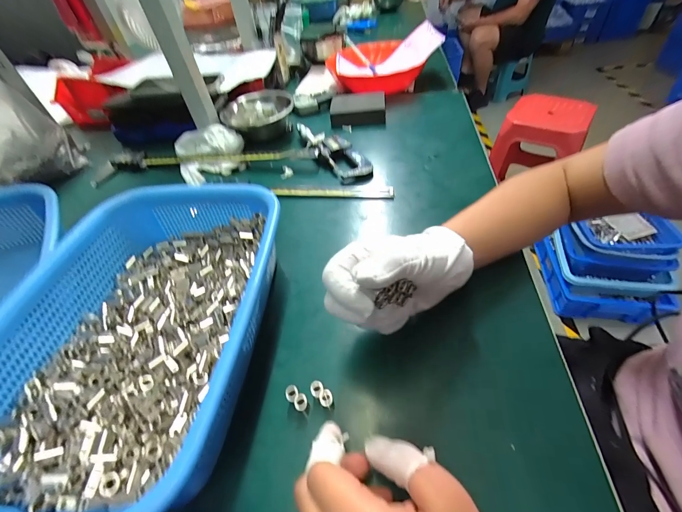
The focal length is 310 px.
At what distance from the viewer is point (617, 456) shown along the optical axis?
0.826 feet

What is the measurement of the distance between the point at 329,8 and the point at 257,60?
97.3 cm

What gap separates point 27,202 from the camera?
0.38m

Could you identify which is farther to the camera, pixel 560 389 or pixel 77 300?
pixel 77 300

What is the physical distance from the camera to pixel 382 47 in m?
0.76

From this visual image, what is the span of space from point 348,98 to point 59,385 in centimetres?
59.0

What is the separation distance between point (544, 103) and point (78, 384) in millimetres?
1727

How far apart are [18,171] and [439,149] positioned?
2.330ft

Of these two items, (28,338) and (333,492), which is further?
(28,338)

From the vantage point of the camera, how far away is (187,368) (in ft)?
0.80

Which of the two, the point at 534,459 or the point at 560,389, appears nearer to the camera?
the point at 534,459

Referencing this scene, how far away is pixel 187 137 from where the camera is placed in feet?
1.76

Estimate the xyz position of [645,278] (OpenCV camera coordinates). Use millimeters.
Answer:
(1017, 75, 1032)

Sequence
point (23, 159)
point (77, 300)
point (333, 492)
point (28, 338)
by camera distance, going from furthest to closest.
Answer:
1. point (23, 159)
2. point (77, 300)
3. point (28, 338)
4. point (333, 492)

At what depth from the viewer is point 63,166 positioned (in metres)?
0.55

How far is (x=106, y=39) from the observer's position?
74.1 centimetres

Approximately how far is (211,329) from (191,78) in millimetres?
431

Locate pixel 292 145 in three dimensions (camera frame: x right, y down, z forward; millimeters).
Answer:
(-90, -202, 568)

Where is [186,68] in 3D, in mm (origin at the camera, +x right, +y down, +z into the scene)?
(-238, -289, 476)

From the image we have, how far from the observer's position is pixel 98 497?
0.17m

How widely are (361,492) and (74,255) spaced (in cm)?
33.6

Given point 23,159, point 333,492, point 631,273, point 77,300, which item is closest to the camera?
point 333,492

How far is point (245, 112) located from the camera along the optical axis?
0.59m
